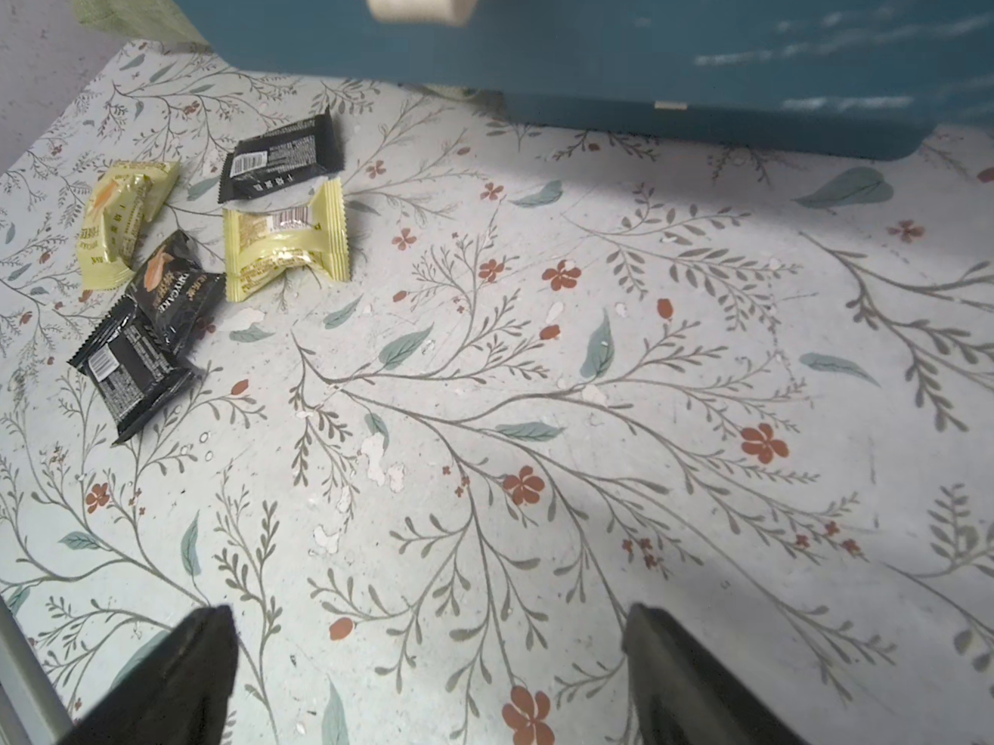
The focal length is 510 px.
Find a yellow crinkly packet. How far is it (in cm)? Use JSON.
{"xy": [300, 236], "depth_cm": 28.0}
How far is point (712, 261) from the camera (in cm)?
22.3
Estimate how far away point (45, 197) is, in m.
0.459
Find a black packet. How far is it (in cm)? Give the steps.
Position in the image: (295, 154)
Opposite edges: (221, 176), (336, 140)
Apparent size = sqrt((336 - 221)**2 + (176 - 140)**2) = 121 px
True size ~ 8.3 cm
Depth = focal length * true size / apparent size = 510 * 8.3 / 121 = 35.0 cm
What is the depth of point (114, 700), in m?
0.071
